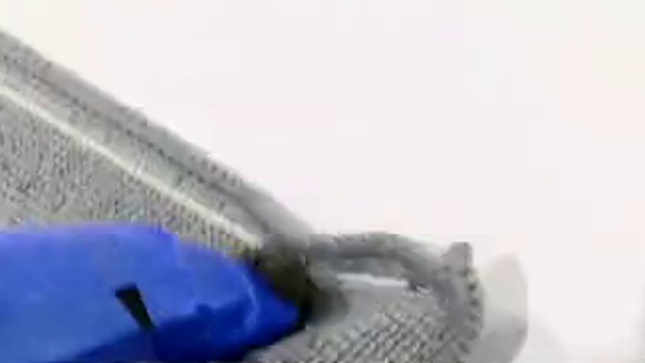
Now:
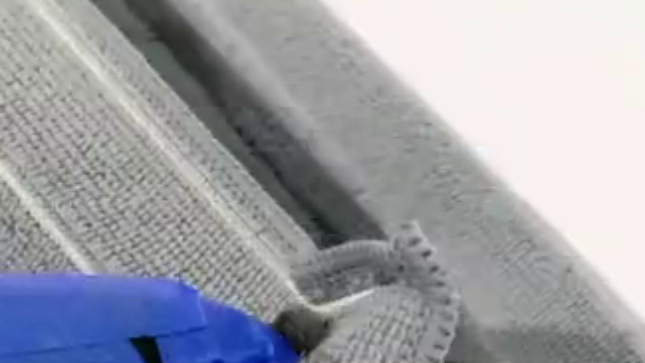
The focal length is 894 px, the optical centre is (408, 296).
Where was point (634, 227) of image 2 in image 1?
out of view
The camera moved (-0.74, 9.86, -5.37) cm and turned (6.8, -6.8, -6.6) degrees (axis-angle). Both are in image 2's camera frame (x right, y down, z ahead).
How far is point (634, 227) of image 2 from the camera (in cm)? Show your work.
In image 1: out of view, so can't triangulate
Depth by eye ≈ 19.0 cm
